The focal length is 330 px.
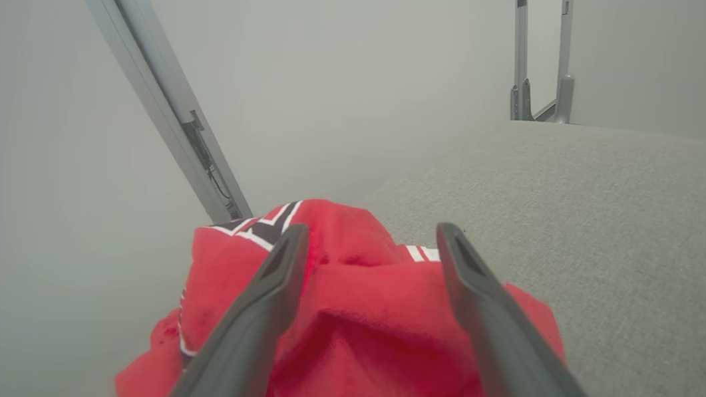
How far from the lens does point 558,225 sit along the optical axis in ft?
0.98

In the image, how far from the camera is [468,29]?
870 millimetres

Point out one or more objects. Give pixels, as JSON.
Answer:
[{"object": "red cloth", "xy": [364, 328]}]

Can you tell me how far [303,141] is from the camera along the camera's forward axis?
674mm

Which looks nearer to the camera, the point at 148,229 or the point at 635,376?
the point at 635,376

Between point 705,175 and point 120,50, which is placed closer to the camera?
point 705,175

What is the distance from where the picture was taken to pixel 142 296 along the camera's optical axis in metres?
0.56

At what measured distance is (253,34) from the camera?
566mm

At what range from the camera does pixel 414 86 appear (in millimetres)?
812

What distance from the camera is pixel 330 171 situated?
731 mm

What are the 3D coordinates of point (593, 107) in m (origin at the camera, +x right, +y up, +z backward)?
(0.781, 0.298, -0.992)

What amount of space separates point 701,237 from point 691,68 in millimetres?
861

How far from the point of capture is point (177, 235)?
1.867ft

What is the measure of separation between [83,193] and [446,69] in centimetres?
81.0

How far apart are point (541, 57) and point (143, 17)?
1120 mm

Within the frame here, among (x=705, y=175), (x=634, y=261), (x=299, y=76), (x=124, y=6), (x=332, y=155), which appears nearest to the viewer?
(x=634, y=261)

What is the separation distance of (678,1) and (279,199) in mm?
1068

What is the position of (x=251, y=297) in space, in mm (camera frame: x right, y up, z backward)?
(-24, -24, -80)
